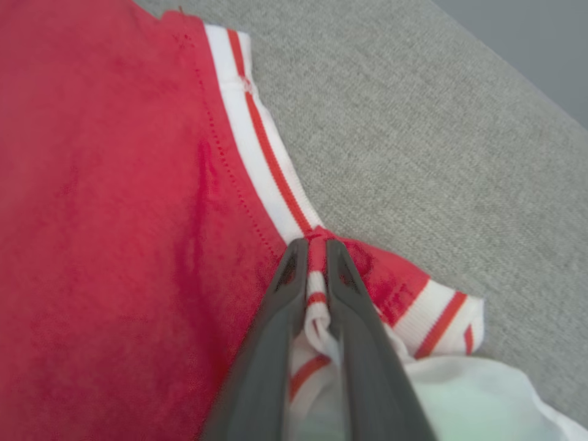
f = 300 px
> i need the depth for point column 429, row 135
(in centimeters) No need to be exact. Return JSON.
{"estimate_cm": 10}
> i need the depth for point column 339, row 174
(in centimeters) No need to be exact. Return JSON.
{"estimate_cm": 10}
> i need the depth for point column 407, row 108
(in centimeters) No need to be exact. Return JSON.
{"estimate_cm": 10}
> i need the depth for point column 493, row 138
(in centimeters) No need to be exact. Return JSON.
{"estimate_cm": 11}
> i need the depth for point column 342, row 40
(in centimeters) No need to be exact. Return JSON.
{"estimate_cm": 10}
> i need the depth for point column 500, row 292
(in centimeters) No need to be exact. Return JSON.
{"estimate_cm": 10}
